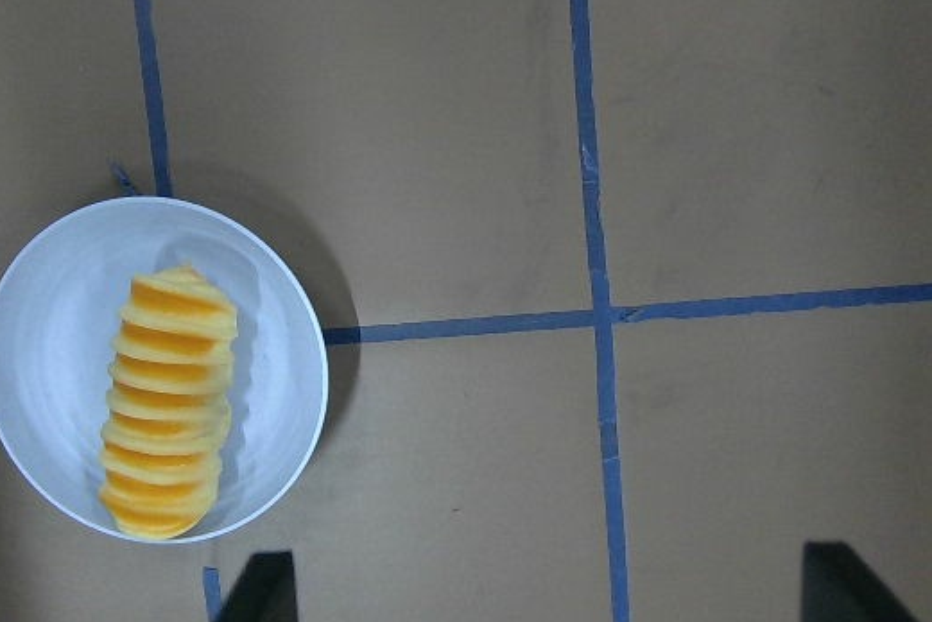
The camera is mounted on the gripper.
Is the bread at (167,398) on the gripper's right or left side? From what I can see, left.
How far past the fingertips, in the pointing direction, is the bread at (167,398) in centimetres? Looks like 28.6 cm.
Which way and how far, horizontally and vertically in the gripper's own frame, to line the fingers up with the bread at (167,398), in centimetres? You'd move 18.3 cm left and 4.6 cm down.
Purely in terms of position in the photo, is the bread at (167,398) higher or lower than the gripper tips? The bread at (167,398) is higher in the photo.
